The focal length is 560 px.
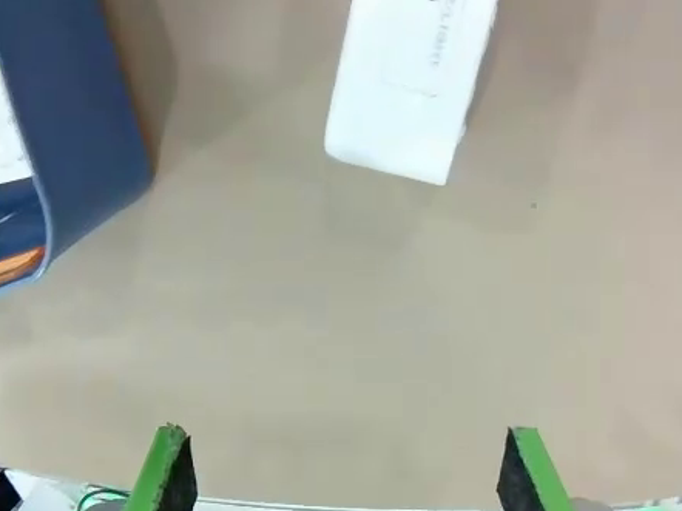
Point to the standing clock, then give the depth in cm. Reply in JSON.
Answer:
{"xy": [422, 45], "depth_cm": 18.0}

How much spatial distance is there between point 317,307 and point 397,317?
47mm

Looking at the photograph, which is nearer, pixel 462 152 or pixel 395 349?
pixel 462 152

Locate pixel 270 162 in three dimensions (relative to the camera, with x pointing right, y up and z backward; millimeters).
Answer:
(-37, 49, -293)

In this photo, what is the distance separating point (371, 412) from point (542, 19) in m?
0.244

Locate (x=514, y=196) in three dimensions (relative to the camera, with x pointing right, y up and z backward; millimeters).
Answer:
(83, 29, -260)

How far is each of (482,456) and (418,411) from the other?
51 millimetres

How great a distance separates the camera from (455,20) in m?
0.173

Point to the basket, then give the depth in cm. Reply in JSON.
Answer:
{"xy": [67, 82], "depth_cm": 24.6}

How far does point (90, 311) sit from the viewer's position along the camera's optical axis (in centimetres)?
38.1

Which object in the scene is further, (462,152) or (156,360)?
(156,360)

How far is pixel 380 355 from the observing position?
31.8cm

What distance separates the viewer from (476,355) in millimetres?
299

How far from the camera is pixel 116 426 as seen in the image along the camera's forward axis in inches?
16.81

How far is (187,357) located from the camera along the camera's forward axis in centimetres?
36.7

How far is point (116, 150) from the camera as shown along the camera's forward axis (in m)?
0.282

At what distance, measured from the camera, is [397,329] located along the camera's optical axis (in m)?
0.308

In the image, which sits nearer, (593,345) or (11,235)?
(593,345)

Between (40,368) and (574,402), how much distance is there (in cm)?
42.1
